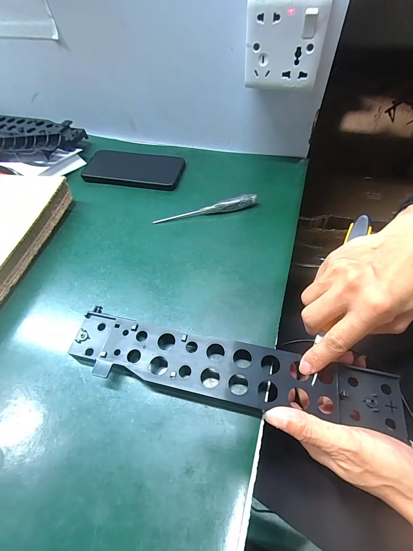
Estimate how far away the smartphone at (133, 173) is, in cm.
46.1
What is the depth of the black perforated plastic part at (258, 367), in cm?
25.8
